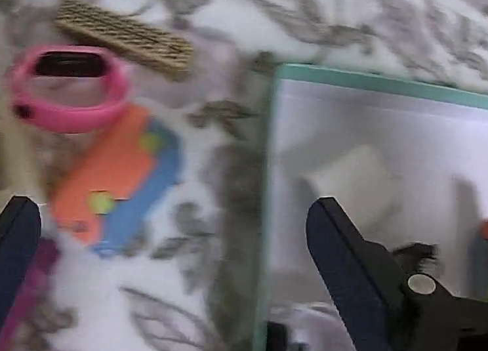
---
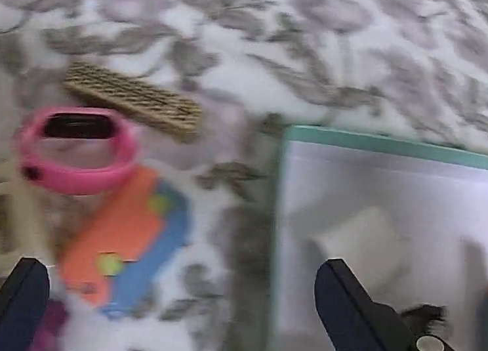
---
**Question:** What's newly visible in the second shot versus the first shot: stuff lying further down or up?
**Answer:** up

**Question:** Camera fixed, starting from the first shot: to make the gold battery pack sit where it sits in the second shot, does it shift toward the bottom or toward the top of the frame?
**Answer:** toward the bottom

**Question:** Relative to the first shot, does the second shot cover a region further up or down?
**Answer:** up

